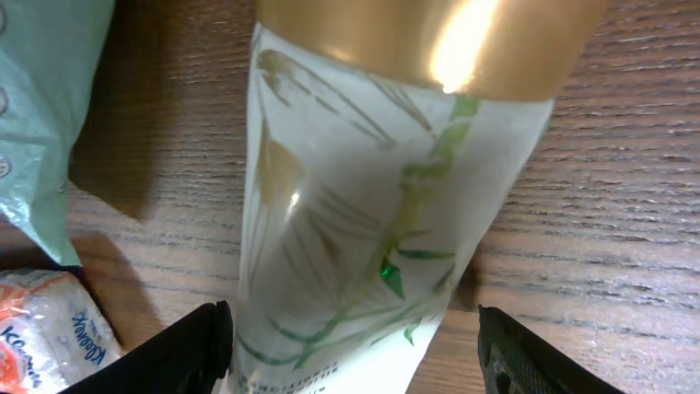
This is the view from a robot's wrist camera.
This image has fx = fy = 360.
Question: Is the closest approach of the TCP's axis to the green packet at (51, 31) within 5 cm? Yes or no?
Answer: No

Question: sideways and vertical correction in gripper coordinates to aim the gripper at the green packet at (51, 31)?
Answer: Go 2.6 in left and 2.8 in up.

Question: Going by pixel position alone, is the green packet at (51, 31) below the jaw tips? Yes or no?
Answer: No.

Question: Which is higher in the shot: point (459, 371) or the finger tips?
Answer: The finger tips are higher in the shot.

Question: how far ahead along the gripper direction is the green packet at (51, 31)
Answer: About 0.6 in along the axis.

